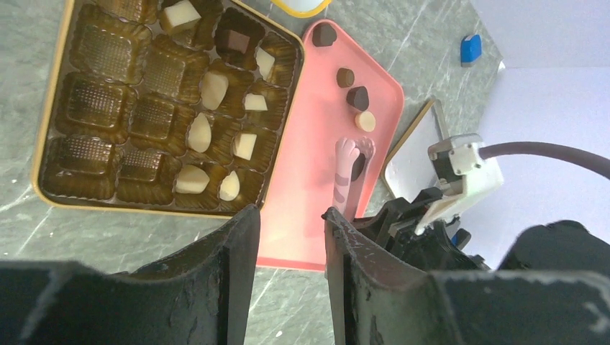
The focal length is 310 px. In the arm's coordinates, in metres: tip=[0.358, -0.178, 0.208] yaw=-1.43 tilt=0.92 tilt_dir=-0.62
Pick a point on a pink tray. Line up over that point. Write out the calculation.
Pink tray: at (321, 120)
Where the gripper would land: (165, 153)
Gap right in the picture: about 0.202 m
Gap up in the picture: about 0.017 m
Picture right, in the arm's axes = (cos(yaw), sin(yaw)) = (cos(-1.43), sin(-1.43)) = (0.140, -0.990)
Picture up, in the arm's axes = (-sin(yaw), cos(yaw)) = (0.990, 0.140)
Move = gap right * picture right + gap up * picture up = 0.202 * (0.140, -0.990) + 0.017 * (0.990, 0.140) = (0.045, -0.198) m
New position = tip + move = (0.358, -0.178) + (0.045, -0.198) = (0.403, -0.376) m
Length of the move = sqrt(0.045^2 + (-0.198)^2) = 0.203 m
Lined up to begin with (within 0.02 m)? 0.203 >= 0.02, so no
